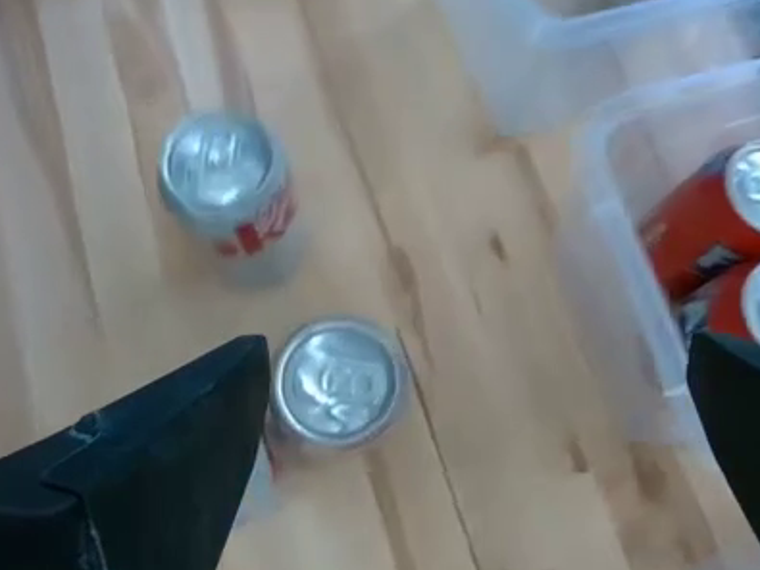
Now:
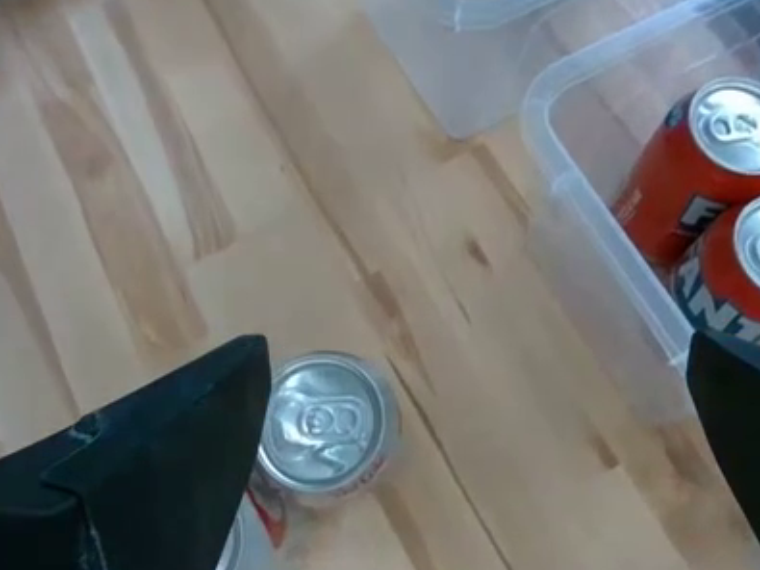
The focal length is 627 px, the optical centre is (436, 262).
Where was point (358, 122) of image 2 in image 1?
[410, 99]
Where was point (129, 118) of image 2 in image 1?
[192, 48]
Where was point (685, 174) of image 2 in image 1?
[711, 221]
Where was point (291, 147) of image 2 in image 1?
[342, 110]
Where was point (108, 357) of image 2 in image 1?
[134, 274]
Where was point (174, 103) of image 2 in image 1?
[237, 42]
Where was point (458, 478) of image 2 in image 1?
[440, 453]
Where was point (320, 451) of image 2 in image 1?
[332, 408]
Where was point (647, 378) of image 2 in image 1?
[631, 397]
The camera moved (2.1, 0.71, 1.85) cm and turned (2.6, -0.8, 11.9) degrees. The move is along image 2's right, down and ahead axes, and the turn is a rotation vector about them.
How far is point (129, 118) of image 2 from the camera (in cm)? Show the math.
Match in image 1: (192, 48)
Lens distortion: small
With the camera's turn undone = (192, 48) rotated by (-2.6, 0.8, -11.9) degrees = (170, 133)
Shift in x = 170 - 129 = 41 px
Pixels from centre = 170 - 436 = -266 px
Depth = (focal length * move right - pixels from centre * move ahead) / shift = (627 * 2.1 - (-266) * 1.85) / 41 = (1316.7 - (-492.1)) / 41 = 1808.8 / 41 = 44.1 cm
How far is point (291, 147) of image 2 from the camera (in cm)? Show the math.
Match in image 1: (342, 110)
Lens distortion: small
With the camera's turn undone = (342, 110) rotated by (-2.6, 0.8, -11.9) degrees = (326, 161)
Shift in x = 326 - 291 = 35 px
Pixels from centre = 326 - 436 = -110 px
Depth = (focal length * move right - pixels from centre * move ahead) / shift = (627 * 2.1 - (-110) * 1.85) / 35 = (1316.7 - (-203.5)) / 35 = 1520.2 / 35 = 43.4 cm
